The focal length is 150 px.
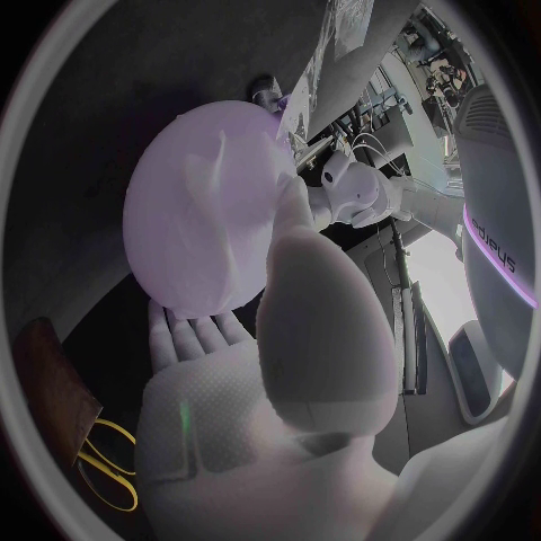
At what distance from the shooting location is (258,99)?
13.0 cm

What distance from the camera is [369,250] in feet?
7.099

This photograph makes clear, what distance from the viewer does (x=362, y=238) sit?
96.10 inches

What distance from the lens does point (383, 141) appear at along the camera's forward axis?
0.807 m

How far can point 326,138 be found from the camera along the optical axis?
1.009m

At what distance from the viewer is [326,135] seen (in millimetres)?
1030
